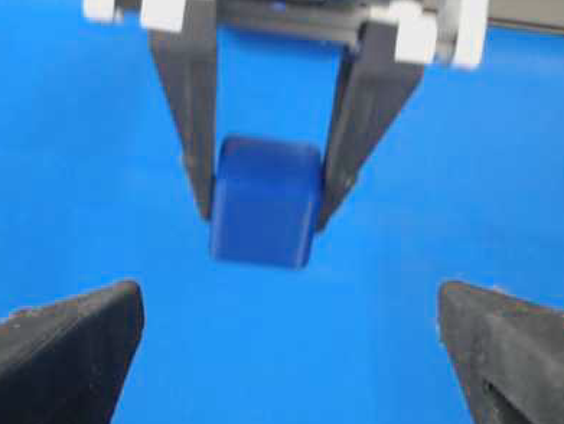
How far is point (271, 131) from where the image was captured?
2.055 ft

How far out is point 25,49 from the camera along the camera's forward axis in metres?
0.65

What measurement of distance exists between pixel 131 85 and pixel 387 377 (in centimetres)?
28.2

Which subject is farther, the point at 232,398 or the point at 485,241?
the point at 485,241

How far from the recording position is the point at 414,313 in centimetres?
51.9

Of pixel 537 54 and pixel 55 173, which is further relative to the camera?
pixel 537 54

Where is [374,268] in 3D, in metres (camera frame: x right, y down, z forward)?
(0.053, 0.033, 0.541)

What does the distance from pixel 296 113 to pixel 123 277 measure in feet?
0.65

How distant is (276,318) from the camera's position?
50.2 centimetres

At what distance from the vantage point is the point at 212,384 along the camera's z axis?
1.515 feet

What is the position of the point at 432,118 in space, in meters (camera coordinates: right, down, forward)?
(0.105, -0.065, 0.658)

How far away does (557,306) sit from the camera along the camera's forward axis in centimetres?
53.8

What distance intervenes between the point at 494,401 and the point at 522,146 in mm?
535

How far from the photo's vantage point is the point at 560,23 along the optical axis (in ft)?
2.51

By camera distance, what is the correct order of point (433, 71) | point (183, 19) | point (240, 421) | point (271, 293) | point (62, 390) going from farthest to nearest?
point (433, 71) > point (271, 293) > point (240, 421) > point (183, 19) > point (62, 390)

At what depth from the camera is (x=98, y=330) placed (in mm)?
135

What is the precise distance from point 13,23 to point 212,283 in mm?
281

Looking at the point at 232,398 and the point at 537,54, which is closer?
the point at 232,398

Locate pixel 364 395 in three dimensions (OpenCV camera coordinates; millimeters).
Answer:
(42, 93, 471)

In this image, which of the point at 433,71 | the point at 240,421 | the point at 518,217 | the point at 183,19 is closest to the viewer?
the point at 183,19

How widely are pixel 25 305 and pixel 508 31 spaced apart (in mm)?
458

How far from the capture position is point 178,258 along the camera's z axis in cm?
52.4

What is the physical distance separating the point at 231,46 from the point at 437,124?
0.540ft
